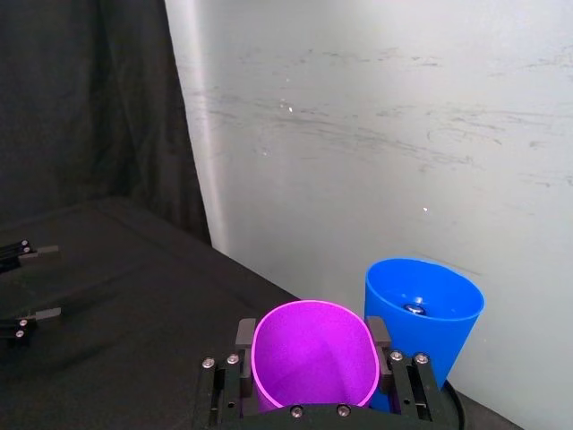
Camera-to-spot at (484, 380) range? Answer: It's 0.654 m away.
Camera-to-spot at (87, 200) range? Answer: It's 0.810 m away.
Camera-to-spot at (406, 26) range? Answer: It's 0.543 m away.
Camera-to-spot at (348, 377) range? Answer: It's 0.162 m away.
